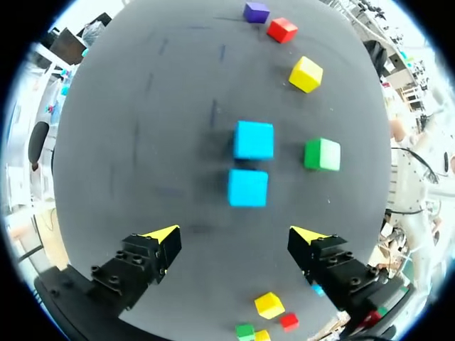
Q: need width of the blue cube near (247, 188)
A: about 3.3 cm
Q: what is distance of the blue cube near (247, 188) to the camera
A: about 12.4 cm
